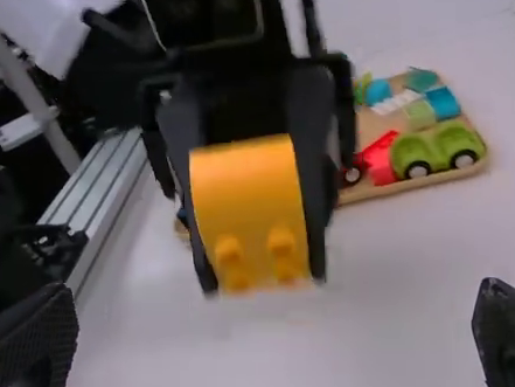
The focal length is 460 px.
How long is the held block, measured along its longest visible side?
About 1.8 inches, I think.
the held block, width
My estimate is 1.3 inches.
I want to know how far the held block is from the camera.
Somewhere near 5.4 inches.
